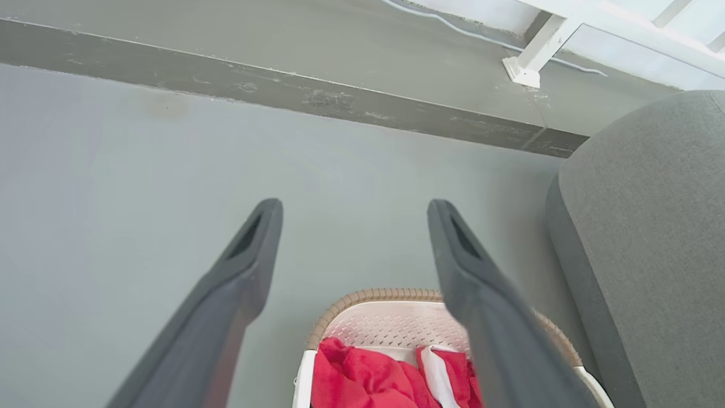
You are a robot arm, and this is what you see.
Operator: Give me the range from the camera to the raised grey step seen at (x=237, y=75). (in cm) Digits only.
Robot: 52.8
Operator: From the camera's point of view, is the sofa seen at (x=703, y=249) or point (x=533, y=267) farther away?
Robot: point (x=533, y=267)
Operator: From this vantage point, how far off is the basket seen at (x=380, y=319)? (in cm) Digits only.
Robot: 38.3
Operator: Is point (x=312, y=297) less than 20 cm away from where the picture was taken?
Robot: No.
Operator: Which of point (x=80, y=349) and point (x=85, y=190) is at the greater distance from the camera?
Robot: point (x=85, y=190)
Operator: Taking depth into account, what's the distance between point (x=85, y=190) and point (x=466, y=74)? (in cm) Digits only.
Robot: 65.3
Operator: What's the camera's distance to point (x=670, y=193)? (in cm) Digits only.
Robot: 42.9
